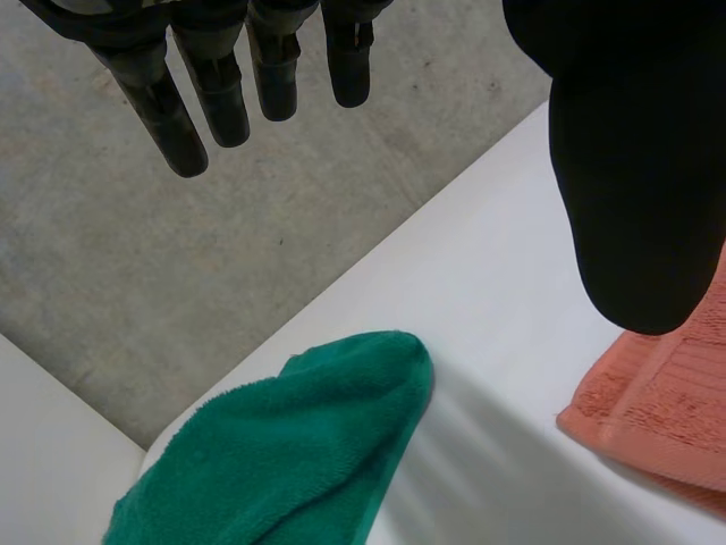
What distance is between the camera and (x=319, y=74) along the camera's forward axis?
0.640m

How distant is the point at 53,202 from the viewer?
0.580 metres

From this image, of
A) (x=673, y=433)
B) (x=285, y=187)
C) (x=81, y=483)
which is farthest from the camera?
(x=285, y=187)

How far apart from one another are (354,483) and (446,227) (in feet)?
1.182

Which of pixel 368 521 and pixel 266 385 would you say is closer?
pixel 368 521

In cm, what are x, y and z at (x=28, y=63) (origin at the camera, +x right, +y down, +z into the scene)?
(-41.3, -26.3, 54.5)

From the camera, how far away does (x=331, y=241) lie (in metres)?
0.691

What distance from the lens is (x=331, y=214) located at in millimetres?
683

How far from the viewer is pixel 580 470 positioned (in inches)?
8.15

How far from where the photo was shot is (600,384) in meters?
0.231

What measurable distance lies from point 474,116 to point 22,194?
25.77 inches

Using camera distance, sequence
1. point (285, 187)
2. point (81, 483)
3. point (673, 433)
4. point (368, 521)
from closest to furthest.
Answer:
point (673, 433)
point (368, 521)
point (81, 483)
point (285, 187)

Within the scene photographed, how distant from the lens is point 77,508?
47.2 centimetres

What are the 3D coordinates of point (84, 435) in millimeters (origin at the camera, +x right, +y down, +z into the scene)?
(-360, 205, 568)

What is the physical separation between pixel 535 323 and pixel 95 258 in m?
0.573

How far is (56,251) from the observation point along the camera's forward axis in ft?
1.938

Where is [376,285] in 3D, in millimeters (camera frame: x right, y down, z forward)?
(15, 12, 560)

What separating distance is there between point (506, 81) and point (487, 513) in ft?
2.247

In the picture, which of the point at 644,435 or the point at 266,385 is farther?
the point at 266,385

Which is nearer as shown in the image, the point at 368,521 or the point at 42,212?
the point at 368,521

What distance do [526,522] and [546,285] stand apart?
178 mm

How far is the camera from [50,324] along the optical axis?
605 mm

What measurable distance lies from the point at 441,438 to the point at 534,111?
0.640m
